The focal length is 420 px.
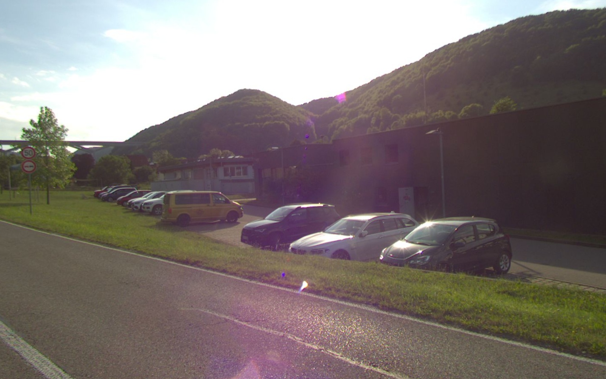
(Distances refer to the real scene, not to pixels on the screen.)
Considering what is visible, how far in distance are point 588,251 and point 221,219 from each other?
18.1m

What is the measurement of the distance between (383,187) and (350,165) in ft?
18.5

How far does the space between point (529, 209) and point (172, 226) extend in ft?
61.7

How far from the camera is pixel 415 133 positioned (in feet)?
85.4

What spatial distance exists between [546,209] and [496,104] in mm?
37555

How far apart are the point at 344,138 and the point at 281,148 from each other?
19.6ft

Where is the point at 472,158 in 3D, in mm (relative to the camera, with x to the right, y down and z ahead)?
(9126, -1623, 22879)

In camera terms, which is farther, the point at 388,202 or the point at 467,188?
the point at 388,202

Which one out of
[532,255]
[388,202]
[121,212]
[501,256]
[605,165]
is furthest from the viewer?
[121,212]

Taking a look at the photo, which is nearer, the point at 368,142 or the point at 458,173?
the point at 458,173

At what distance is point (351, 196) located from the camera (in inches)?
1153

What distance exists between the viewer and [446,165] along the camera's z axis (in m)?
24.3

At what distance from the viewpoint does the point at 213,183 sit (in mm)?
63269

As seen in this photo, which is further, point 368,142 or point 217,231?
point 368,142

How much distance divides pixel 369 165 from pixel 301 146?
6.23m

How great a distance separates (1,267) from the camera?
24.4 feet

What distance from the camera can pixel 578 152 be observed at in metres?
18.4

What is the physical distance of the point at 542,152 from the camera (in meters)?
19.7

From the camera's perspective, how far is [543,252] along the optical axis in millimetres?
14757

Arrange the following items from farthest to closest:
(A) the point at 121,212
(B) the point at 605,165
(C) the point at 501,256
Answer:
(A) the point at 121,212, (B) the point at 605,165, (C) the point at 501,256

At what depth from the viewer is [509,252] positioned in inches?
458

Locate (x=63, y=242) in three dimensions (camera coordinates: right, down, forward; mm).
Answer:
(-5912, 1275, 10446)

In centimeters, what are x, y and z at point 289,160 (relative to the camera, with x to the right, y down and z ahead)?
(-125, -259, 3905)
